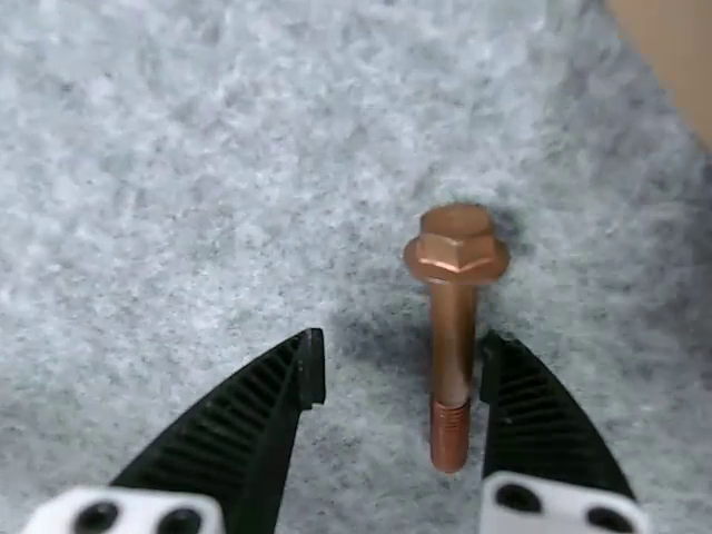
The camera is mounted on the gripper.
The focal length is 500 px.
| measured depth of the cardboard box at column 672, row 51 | 0.094 m |
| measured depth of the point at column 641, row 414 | 0.136 m |
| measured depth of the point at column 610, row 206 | 0.112 m |
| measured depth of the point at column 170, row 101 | 0.115 m |
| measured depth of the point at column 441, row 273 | 0.111 m |
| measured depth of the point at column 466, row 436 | 0.140 m |
